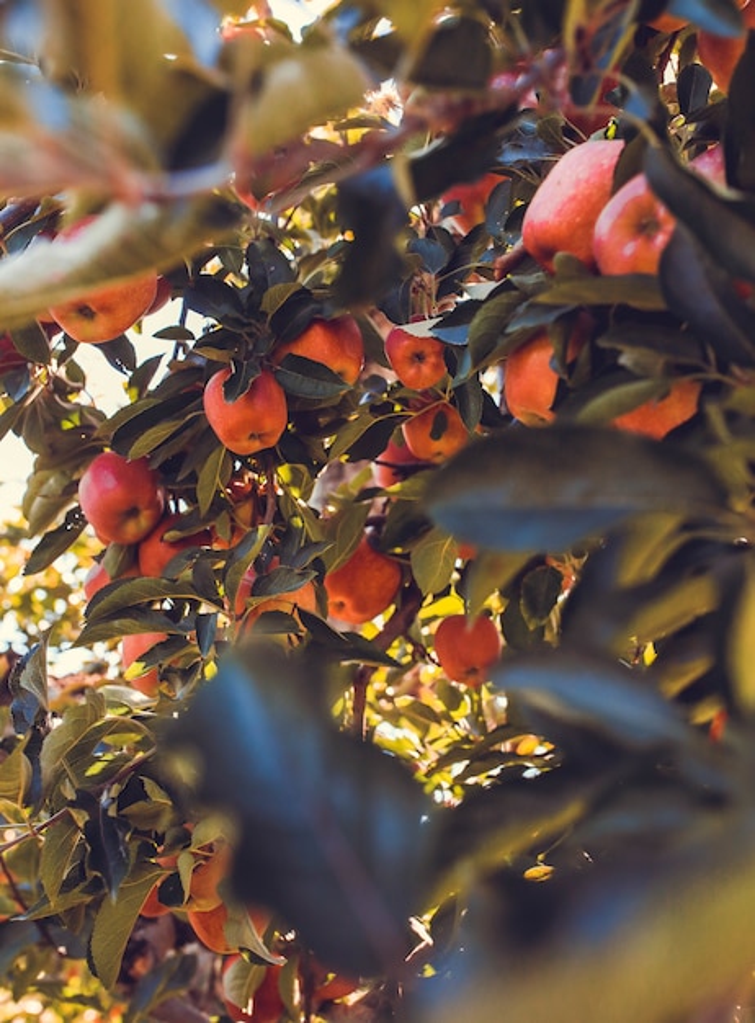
How much distance separates the camera from the spot at (708, 268)? -> The camera is 0.790 m from the spot at (708, 268).
I want to know how far the red apple seen at (571, 203) is from the camera. -> The red apple seen at (571, 203) sits about 0.999 m away.
Depth of the spot at (422, 165) from the viewer? -> Looks like 0.785 m.
The red apple seen at (571, 203) to the spot at (567, 523), how far? -> Somewhere around 0.363 m.
From where this photo was taken, how far away is the spot at (567, 523)? -> Roughly 0.689 m from the viewpoint.
